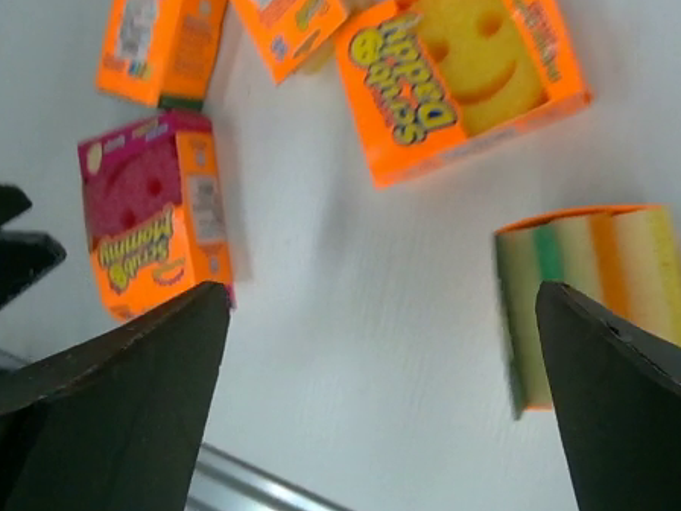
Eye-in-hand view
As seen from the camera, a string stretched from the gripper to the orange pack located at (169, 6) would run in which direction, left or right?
left

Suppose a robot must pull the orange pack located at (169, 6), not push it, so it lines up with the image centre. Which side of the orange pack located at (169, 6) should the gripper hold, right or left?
right

